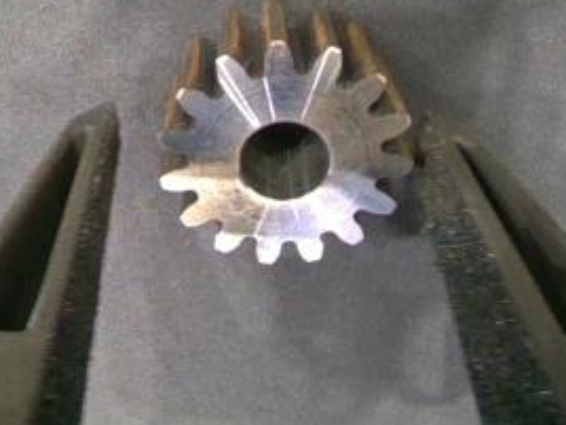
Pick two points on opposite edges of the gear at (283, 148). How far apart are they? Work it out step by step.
Real size ≈ 3.8 cm
Edges: (215, 77), (363, 232)
Size in the image = √((363 - 215)² + (232 - 77)²) = 214 px
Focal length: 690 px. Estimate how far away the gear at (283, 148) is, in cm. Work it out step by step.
Depth = focal length × real size / size in the image = 690 × 3.8 / 214 = 12.3 cm
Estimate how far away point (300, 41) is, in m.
0.130
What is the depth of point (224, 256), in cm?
15.9
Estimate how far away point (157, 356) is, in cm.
17.5
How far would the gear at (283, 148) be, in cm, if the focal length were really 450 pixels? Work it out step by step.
Depth = focal length × real size / size in the image = 450 × 3.8 / 214 = 8.0 cm
